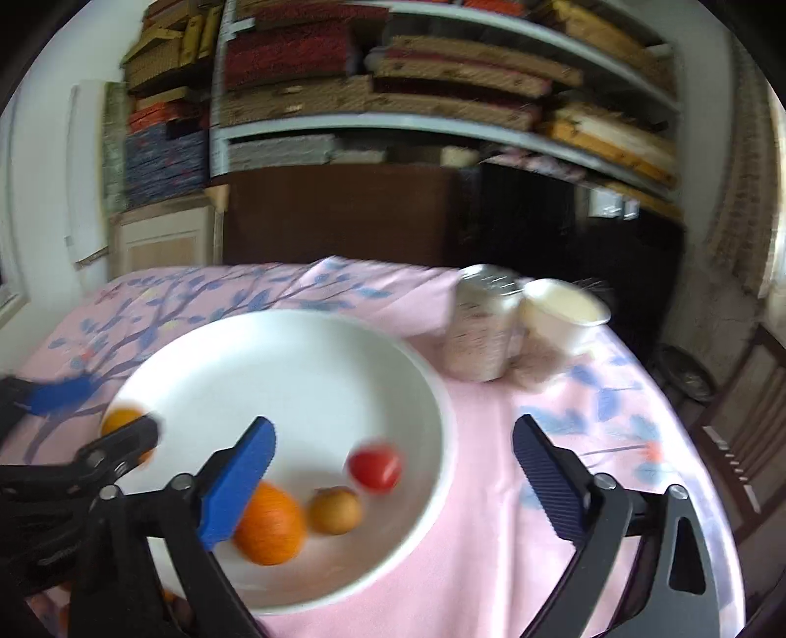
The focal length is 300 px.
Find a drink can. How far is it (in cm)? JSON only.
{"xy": [481, 326], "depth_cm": 23.3}
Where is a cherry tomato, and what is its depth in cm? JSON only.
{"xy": [372, 464], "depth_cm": 15.8}
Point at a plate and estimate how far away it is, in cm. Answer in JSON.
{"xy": [334, 384], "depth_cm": 24.3}
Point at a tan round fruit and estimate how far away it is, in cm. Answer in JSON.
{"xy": [334, 508], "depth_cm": 13.4}
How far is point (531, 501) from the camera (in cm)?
16.3
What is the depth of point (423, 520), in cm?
12.7
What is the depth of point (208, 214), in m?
0.870
